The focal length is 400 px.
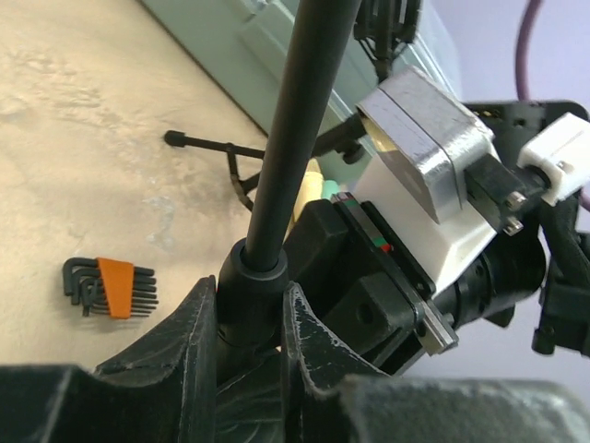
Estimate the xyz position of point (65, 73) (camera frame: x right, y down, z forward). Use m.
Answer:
(-0.203, -0.131, 0.339)

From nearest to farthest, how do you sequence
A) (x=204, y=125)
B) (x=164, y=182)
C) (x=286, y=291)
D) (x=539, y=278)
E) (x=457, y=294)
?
(x=286, y=291) < (x=457, y=294) < (x=539, y=278) < (x=164, y=182) < (x=204, y=125)

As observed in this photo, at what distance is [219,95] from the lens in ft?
1.593

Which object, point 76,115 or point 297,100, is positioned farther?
point 76,115

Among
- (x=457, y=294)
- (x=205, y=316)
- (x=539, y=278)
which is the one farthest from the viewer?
(x=539, y=278)

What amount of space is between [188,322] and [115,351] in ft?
0.801

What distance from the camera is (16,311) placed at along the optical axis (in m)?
0.258

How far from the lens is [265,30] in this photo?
0.400 metres

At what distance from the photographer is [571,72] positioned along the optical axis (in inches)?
20.33

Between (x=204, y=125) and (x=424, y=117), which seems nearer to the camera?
(x=424, y=117)

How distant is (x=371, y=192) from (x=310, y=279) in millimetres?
47

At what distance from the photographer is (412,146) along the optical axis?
12.3 cm

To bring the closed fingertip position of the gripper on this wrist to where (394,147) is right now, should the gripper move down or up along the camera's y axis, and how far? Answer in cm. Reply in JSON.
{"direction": "up", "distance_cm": 4.9}

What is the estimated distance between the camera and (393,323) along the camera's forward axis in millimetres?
139

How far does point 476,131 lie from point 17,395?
0.124 meters

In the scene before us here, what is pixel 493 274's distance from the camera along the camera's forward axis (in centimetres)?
20.6

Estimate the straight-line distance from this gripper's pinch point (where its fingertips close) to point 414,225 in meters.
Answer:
0.068

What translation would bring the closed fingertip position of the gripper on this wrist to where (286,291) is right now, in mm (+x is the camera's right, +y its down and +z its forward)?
(12, -4, -25)

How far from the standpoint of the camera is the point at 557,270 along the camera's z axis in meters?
0.188

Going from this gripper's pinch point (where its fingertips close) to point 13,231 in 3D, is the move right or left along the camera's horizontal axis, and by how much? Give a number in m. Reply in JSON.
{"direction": "left", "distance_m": 0.186}

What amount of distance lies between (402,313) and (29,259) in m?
0.263

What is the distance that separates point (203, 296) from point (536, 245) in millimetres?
190

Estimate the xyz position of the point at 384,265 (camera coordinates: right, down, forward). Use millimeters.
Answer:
(34, 17, 155)

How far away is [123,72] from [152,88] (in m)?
0.032

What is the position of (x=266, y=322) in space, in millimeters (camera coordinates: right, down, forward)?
(-7, 25, 99)

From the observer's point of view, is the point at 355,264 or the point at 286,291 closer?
the point at 286,291

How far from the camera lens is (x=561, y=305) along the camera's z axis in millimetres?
185
